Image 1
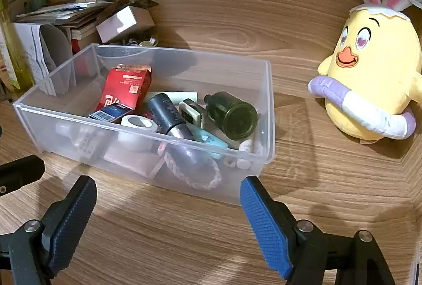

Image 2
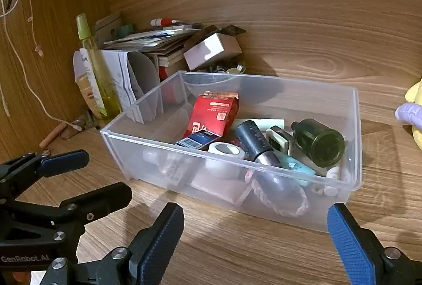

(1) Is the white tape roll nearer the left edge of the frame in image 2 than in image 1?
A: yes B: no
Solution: B
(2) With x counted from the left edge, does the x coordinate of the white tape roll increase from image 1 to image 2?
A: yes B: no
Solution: A
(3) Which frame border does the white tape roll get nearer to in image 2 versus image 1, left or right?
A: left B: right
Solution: B
